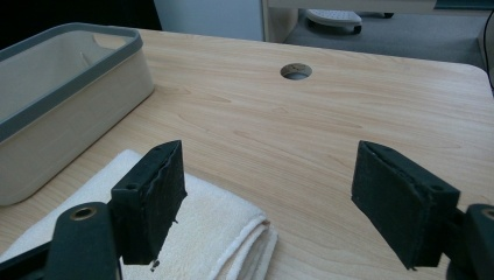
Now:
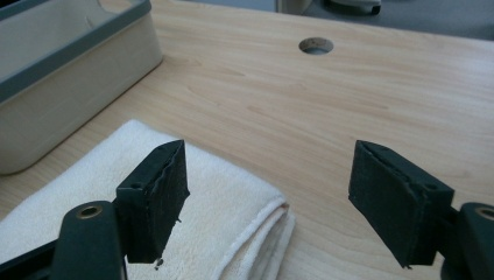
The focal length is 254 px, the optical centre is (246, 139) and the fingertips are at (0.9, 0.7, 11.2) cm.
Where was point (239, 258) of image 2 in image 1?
[225, 272]
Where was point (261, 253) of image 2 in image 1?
[245, 267]
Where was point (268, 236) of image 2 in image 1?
[251, 251]
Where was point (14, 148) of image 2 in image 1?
[15, 181]
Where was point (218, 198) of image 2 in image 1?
[205, 219]
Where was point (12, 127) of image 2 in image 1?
[13, 161]
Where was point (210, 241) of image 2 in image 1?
[199, 258]
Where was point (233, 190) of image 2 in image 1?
[219, 211]
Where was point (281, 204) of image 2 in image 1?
[262, 222]
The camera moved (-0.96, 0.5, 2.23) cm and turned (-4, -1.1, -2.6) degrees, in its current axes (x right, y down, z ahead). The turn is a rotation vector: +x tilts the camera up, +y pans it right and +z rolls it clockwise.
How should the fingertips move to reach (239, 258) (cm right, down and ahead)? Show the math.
Same point in image 1: (225, 272)
Lens distortion: small
Without the rotation = (225, 272) rotated by (4, 1.1, 2.6) degrees = (225, 249)
Disparity in x = 225 - 239 = -14 px
Pixels from centre = 225 - 246 = -21 px
Depth = (focal length · move right - pixels from centre · move ahead) / disparity = (254 · (-0.96) - (-21) · 2.23) / (-14) = (-243.84 - (-46.83)) / (-14) = -197.01 / (-14) = 14.1 cm
Right of the camera = (x - centre x) · depth / focal length = (239 - 246) · 14.1 / 254 = -0.4 cm
Down from the camera = (y - centre y) · depth / focal length = (258 - 139) · 14.1 / 254 = 6.6 cm
Offset = (right, down, depth) - fingertips = (-0.4, 6.6, 14.1) - (0.9, 0.7, 11.2) = (-1.3, 5.9, 2.9) cm
Between the fingers? no
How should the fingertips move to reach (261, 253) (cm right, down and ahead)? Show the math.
Same point in image 1: (245, 267)
Lens distortion: small
Without the rotation = (245, 267) rotated by (4, 1.1, 2.6) degrees = (245, 245)
Disparity in x = 245 - 261 = -16 px
Pixels from centre = 245 - 246 = -1 px
Depth = (focal length · move right - pixels from centre · move ahead) / disparity = (254 · (-0.96) - (-1) · 2.23) / (-16) = (-243.84 - (-2.23)) / (-16) = -241.61 / (-16) = 15.1 cm
Right of the camera = (x - centre x) · depth / focal length = (261 - 246) · 15.1 / 254 = 0.9 cm
Down from the camera = (y - centre y) · depth / focal length = (253 - 139) · 15.1 / 254 = 6.8 cm
Offset = (right, down, depth) - fingertips = (0.9, 6.8, 15.1) - (0.9, 0.7, 11.2) = (0.0, 6.1, 3.9) cm
Between the fingers? no
